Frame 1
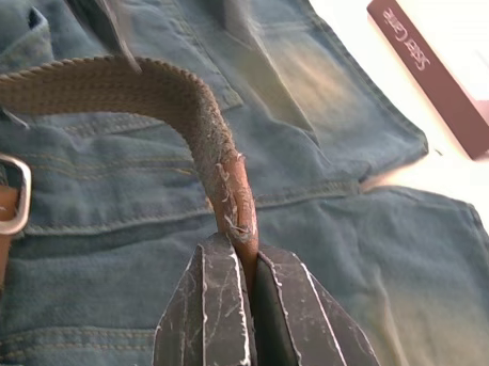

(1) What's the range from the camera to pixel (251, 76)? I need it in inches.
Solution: 14.9 inches.
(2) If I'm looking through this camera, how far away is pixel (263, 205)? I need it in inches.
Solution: 11.3 inches.
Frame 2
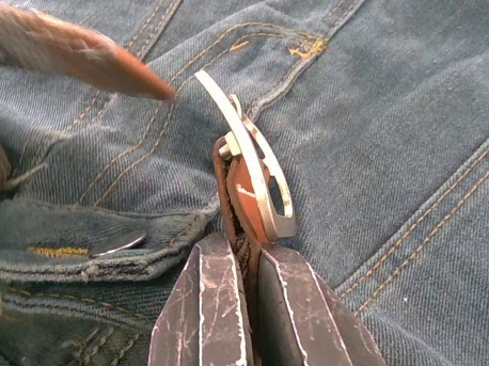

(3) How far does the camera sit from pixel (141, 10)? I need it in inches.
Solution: 8.3 inches.
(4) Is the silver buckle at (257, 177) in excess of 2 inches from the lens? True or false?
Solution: True.
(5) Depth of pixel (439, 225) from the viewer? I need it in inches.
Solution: 5.3 inches.
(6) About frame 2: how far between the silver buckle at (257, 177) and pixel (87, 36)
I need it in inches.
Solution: 2.2 inches.
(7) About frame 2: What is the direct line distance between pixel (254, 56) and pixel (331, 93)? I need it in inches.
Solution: 1.5 inches.
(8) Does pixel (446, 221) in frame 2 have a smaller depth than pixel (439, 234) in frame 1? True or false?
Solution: True.
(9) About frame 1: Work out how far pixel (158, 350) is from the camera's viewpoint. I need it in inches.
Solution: 2.4 inches.
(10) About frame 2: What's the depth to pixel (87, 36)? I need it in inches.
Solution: 4.1 inches.
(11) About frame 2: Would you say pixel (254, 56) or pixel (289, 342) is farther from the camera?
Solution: Pixel (254, 56).
